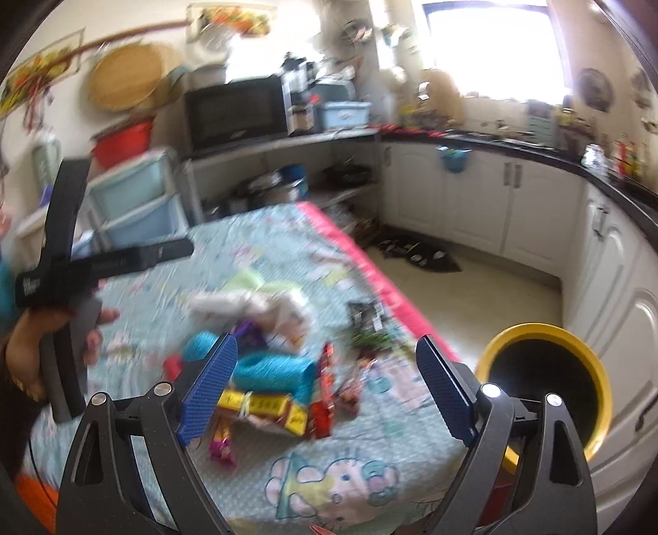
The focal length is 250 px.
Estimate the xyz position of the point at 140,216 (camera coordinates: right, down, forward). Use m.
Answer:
(-0.665, -0.194, 0.707)

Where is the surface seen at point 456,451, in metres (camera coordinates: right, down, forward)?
(0.121, 0.168, 0.166)

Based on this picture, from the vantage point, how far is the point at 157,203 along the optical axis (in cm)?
74.4

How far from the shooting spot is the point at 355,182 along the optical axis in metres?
1.472

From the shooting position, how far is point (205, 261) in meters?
0.535

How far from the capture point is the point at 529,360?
0.320 m

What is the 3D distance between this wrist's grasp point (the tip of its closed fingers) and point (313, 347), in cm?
18.7

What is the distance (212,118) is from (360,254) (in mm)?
748

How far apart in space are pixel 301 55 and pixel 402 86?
81.5 cm

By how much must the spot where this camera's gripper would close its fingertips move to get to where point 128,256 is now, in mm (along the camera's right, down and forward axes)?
(-139, -47, 7)

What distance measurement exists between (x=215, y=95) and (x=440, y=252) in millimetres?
1480

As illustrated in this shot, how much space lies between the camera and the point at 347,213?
142.3 cm

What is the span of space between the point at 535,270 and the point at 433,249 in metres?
0.689

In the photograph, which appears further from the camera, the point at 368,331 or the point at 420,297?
the point at 420,297

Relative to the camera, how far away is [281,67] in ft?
3.054

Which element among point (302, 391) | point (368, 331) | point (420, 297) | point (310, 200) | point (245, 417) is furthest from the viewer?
point (310, 200)

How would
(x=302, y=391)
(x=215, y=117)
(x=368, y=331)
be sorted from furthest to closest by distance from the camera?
(x=215, y=117)
(x=368, y=331)
(x=302, y=391)

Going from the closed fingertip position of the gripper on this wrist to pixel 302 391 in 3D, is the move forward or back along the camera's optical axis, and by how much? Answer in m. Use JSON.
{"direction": "forward", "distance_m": 0.114}

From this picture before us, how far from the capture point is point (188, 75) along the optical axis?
62.3 centimetres

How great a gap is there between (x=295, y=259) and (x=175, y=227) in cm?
66.7

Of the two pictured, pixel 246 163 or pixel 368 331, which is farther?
pixel 246 163

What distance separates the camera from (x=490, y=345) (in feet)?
1.020

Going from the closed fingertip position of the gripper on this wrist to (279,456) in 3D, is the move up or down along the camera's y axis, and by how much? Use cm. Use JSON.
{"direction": "down", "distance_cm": 13.7}

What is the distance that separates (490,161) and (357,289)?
1.187 meters

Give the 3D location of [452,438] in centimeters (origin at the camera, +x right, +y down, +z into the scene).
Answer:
(12.0, 15.9, 17.7)

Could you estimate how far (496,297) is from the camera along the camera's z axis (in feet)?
3.611

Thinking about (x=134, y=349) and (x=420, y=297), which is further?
(x=420, y=297)
